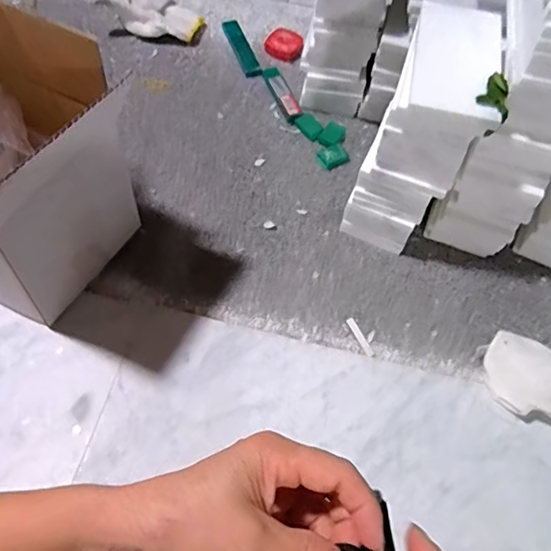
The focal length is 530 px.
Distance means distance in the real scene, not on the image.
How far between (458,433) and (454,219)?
9.15 inches

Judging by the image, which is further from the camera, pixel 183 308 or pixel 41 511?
pixel 183 308

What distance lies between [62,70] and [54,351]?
25.7cm

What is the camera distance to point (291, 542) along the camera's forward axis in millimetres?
250

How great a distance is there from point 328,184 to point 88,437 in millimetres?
397

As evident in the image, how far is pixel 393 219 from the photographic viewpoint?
569 millimetres

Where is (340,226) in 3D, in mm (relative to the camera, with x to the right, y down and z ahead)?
(75, -58, 616)

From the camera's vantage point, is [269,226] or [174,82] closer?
[269,226]

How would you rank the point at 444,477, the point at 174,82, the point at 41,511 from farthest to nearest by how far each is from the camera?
the point at 174,82
the point at 444,477
the point at 41,511

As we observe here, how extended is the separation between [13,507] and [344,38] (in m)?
0.590

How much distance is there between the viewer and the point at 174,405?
48.6 cm

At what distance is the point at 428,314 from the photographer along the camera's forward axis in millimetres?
569

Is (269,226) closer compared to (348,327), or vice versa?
(348,327)

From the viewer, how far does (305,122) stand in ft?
2.313

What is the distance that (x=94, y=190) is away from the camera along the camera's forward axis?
1.555 ft

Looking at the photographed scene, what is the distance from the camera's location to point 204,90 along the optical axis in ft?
2.433

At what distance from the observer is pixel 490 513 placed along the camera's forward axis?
46.2 centimetres

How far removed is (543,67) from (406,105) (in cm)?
10.6

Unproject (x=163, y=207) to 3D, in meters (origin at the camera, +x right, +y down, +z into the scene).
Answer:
(-0.132, -0.080, 0.623)

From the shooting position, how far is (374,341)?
54.8 cm

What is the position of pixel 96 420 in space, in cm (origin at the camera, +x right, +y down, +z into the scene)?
(-16.3, 13.2, 48.1)

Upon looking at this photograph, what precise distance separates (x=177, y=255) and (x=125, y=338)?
11.1 cm

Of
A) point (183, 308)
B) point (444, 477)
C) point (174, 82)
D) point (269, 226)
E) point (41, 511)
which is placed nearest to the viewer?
point (41, 511)
